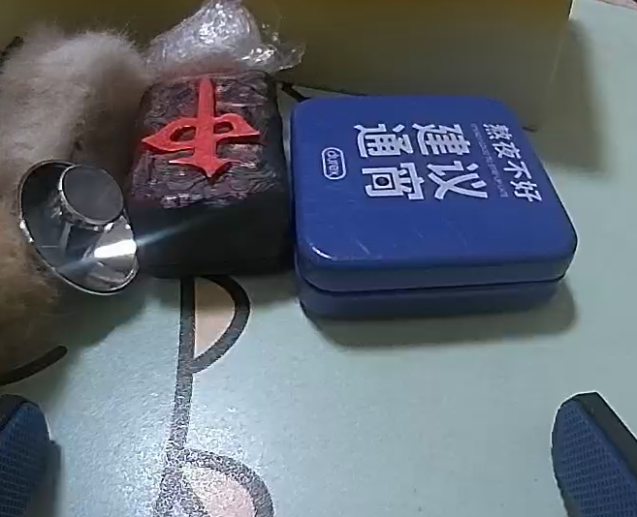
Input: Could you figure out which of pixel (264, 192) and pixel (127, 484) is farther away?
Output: pixel (264, 192)
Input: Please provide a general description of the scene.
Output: Several objects rest close together on a pale green surface decorated with dark curved lines, including a tin with printed lettering, a dark block bearing a raised emblem, and a shiny metallic item beside something fluffy. A crumpled piece of clear plastic and a large yellowish object are visible behind them. The tips of two gripper fingers appear at the lower corners of the image.
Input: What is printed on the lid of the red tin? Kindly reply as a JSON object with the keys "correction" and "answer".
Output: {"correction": "The tin is blue, not red.", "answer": "White Chinese characters and a small oval Durex logo"}
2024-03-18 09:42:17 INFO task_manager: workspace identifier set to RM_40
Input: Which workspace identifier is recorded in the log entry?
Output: RM_40
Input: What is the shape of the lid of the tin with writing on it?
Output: A square with rounded corners
